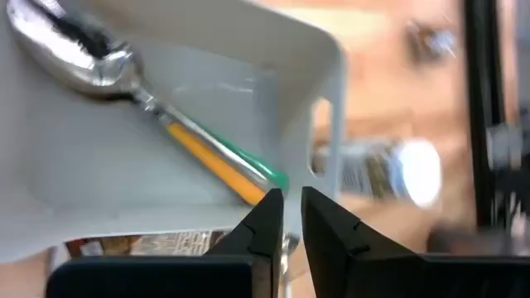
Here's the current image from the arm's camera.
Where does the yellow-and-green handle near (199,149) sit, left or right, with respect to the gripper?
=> My answer: left.
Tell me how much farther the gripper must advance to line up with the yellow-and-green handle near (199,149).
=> Around 8.4 cm forward.
